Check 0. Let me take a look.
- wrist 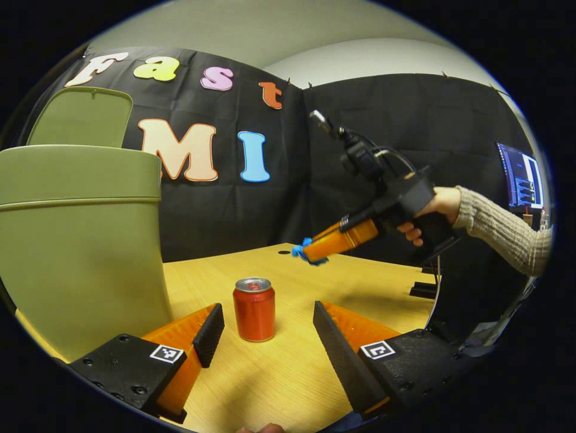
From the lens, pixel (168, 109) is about 21.9 inches away.
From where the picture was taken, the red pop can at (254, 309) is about 8.1 inches away.
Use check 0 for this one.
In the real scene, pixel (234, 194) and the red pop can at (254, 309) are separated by 26.4 inches, point to point.
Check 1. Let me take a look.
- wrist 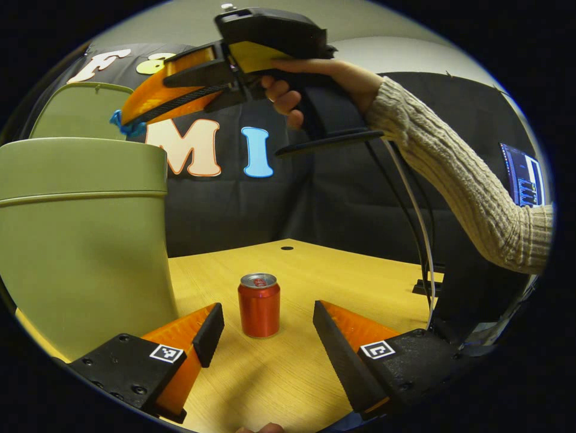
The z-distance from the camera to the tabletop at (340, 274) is 19.7 inches.
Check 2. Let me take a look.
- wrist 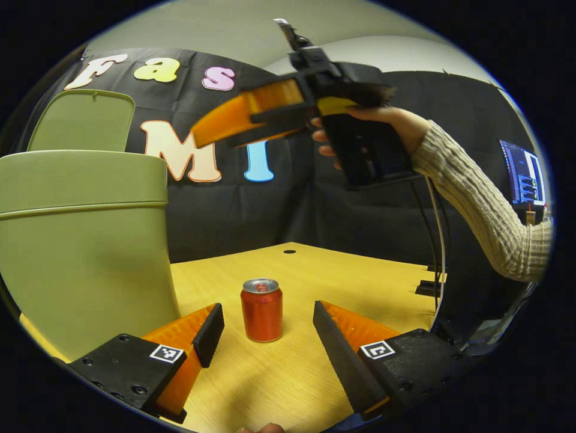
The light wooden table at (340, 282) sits 17.9 inches from the camera.
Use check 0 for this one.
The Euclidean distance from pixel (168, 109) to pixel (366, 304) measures 38.1 inches.
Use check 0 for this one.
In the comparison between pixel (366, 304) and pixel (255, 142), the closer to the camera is pixel (366, 304).
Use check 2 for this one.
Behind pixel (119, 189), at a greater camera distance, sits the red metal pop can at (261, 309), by 4.4 inches.
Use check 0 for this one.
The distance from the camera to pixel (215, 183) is 29.0 inches.
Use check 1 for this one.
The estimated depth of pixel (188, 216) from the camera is 25.9 inches.
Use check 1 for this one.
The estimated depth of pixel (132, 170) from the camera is 4.0 inches.
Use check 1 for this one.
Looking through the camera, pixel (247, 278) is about 9.1 inches away.
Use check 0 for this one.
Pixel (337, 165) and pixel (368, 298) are 35.0 inches apart.
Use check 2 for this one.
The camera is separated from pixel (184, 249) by 25.7 inches.
